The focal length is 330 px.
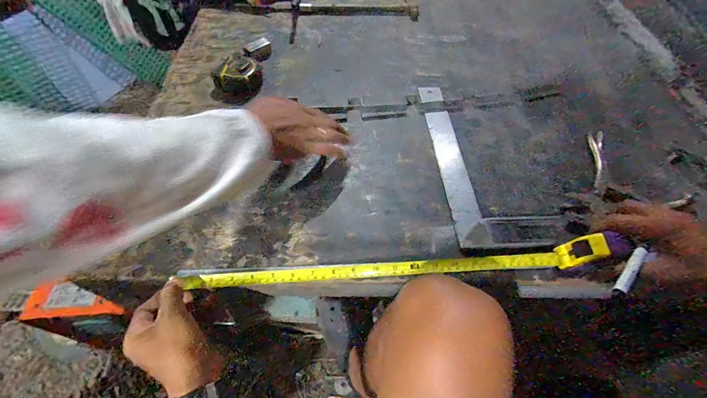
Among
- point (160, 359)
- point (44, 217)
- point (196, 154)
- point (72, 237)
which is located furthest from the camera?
point (160, 359)

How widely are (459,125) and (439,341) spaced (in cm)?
38.5

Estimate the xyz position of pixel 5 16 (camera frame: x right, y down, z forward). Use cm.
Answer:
(-143.8, -75.2, 134.9)

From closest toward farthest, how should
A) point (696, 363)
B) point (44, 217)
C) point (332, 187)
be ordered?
point (44, 217), point (332, 187), point (696, 363)

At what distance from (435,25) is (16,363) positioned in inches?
63.55

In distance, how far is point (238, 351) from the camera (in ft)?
3.303

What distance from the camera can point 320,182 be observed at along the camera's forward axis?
19.76 inches

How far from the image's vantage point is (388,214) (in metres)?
0.477

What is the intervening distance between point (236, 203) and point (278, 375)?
2.516 ft

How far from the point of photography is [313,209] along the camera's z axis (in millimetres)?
478

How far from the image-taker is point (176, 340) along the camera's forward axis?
13.31 inches

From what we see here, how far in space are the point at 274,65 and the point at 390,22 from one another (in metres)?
0.314

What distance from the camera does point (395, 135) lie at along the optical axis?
556mm

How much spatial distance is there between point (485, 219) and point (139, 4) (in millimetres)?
1185

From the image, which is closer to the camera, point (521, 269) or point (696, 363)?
point (521, 269)

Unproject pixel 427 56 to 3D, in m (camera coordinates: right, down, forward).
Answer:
(0.158, -0.304, 0.700)

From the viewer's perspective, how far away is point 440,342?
1.156ft

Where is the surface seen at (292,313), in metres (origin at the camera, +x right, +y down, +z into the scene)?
(-0.137, 0.254, 0.727)

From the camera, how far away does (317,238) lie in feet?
1.491

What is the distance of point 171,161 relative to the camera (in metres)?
0.255

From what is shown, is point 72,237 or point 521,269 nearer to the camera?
point 72,237

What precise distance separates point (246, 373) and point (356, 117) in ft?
2.805

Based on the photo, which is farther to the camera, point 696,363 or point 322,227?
point 696,363
